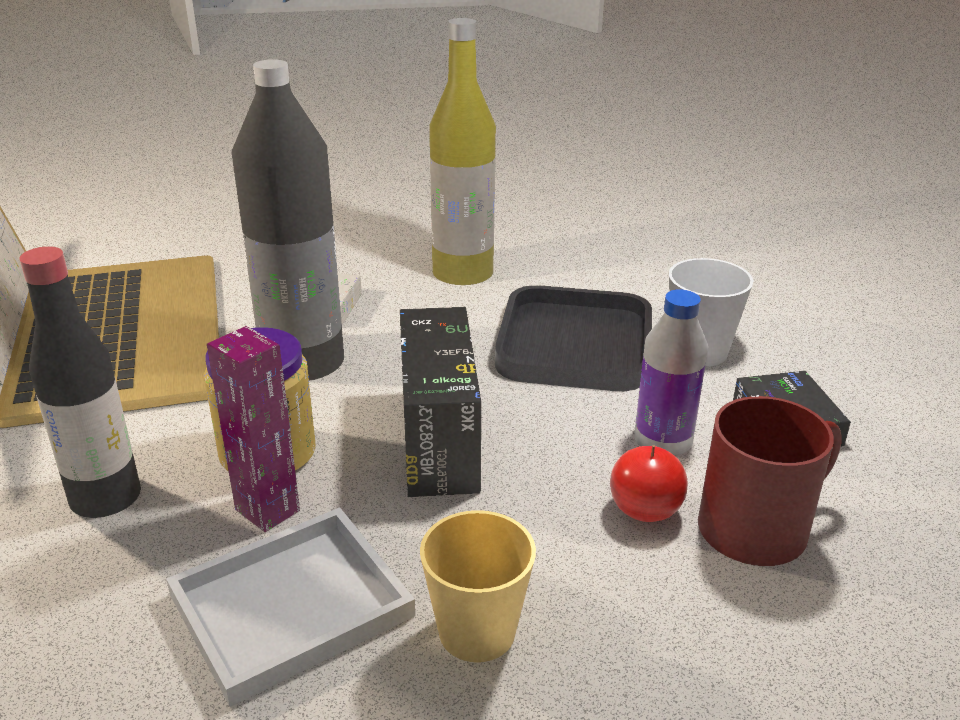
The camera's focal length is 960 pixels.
The bottle located at (77,394) lies at a distance from point (390,570) of about 279 mm.
Judging by eye, the tray located at (288,603) is 725 mm from the camera.
The scene depth at the bottle located at (77,394) is 744 mm.
Going straight from point (384,298) to the tray located at (288,603) covers 483 mm.
From the viewpoint of this photo, point (488,479) is 854 mm away.
The depth of point (761,631) is 710 mm.
